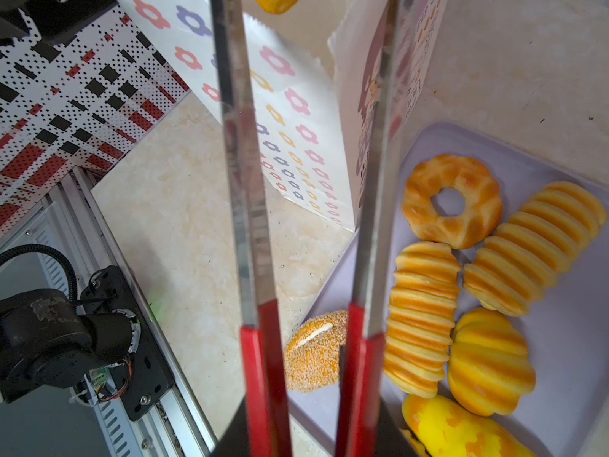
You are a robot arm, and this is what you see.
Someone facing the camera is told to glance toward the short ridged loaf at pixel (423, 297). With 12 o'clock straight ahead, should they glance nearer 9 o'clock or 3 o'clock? 9 o'clock
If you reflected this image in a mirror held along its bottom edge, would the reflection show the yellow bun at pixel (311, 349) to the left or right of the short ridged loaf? left
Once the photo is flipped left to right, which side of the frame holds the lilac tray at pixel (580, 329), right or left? left
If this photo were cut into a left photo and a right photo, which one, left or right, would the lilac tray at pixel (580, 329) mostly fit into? right
